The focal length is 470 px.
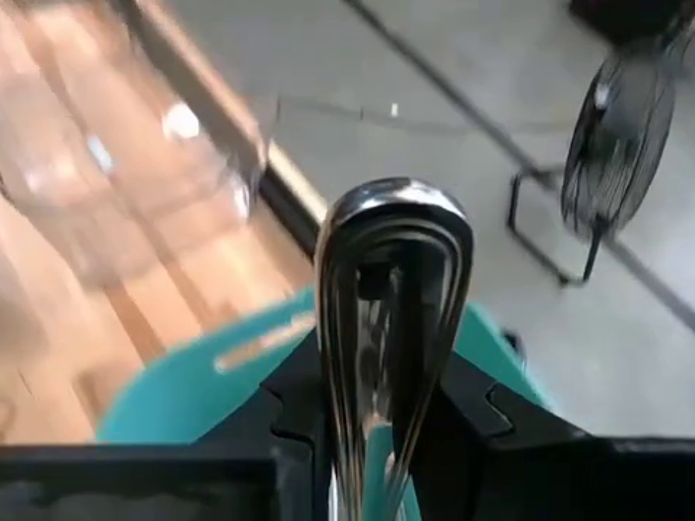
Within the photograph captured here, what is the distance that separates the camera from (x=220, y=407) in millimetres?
263

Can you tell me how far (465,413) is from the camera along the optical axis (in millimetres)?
66

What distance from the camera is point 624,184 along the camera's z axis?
1204 millimetres

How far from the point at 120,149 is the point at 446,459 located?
1.305ft

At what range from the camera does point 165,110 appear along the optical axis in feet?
1.374

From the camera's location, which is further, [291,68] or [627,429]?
[291,68]

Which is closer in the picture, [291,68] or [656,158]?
[656,158]

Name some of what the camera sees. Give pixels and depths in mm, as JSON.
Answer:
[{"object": "shiny metal utensil", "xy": [387, 310], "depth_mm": 69}]

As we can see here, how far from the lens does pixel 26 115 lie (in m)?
0.386

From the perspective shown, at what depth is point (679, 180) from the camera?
76.74 inches

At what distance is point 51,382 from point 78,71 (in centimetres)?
29.7

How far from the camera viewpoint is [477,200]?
5.429 feet

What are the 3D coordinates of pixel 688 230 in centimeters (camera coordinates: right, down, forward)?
(127.7, -11.2, 180.4)

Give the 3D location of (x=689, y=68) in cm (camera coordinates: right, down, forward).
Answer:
(166.5, -93.5, 234.3)

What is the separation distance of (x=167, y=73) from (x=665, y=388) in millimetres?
1582

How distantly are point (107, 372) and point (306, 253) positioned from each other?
6.47 inches

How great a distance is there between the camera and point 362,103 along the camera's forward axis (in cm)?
179.8

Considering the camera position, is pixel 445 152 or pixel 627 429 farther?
pixel 445 152
